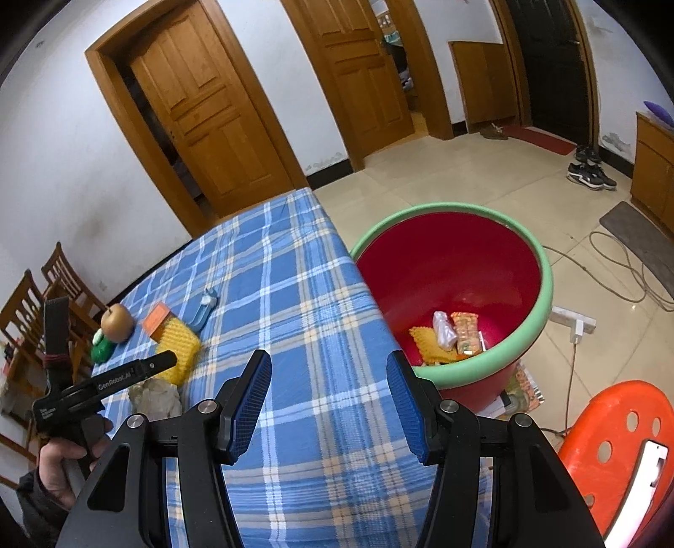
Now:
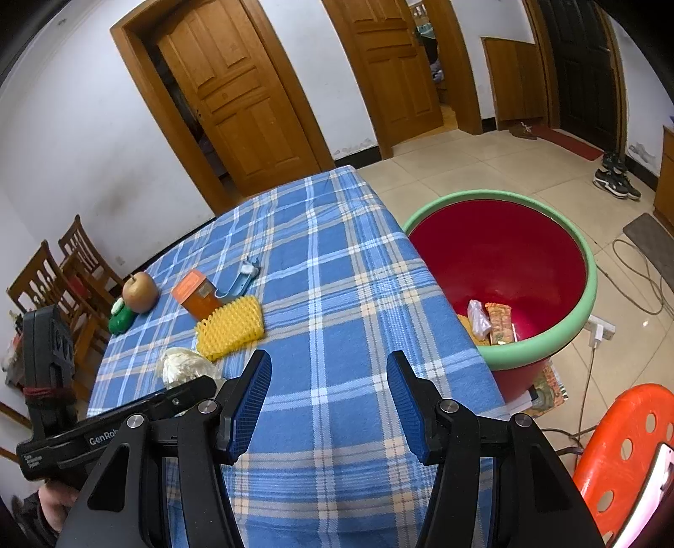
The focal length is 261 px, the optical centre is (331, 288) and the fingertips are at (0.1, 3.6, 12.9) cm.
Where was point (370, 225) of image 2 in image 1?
[319, 251]
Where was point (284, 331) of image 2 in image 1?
[237, 359]
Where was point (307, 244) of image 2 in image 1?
[261, 273]
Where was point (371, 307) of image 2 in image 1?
[313, 334]
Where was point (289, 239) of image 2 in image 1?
[245, 268]
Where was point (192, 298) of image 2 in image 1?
[159, 330]
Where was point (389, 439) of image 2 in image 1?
[327, 459]
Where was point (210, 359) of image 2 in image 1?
[177, 388]
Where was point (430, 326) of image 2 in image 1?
[366, 351]
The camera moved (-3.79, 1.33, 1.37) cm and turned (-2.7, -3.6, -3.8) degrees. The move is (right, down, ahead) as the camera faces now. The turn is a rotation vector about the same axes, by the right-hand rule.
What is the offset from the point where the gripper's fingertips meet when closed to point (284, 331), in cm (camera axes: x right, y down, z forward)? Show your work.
In image 1: (237, 359)
Lens distortion: too large to triangulate
Depth ≈ 23.7 cm
Right of the camera = (x - centre x) * depth / focal length = (284 - 331) * 23.7 / 261 = -4.3 cm
Down from the camera = (y - centre y) * depth / focal length = (331 - 288) * 23.7 / 261 = 3.9 cm
Offset = (right, down, depth) - fingertips = (-4.3, 3.9, 23.7) - (0.1, 3.6, 12.9) = (-4.4, 0.3, 10.8) cm
Between the fingers? no
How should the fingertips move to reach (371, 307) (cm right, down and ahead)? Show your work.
In image 1: (313, 334)
Lens distortion: small
Without the rotation = (313, 334) rotated by (2.7, 3.6, 3.8) degrees = (327, 321)
Disparity in x = 327 - 371 = -44 px
Pixels from centre = 327 - 331 = -4 px
Depth = (focal length * move right - pixels from centre * move ahead) / disparity = (261 * (-3.79) - (-4) * 1.37) / (-44) = (-989.19 - (-5.48)) / (-44) = -983.71 / (-44) = 22.4 cm
Right of the camera = (x - centre x) * depth / focal length = (371 - 331) * 22.4 / 261 = 3.4 cm
Down from the camera = (y - centre y) * depth / focal length = (307 - 288) * 22.4 / 261 = 1.6 cm
Offset = (right, down, depth) - fingertips = (3.4, 1.6, 22.4) - (0.1, 3.6, 12.9) = (3.3, -2.0, 9.5) cm
Between the fingers? no
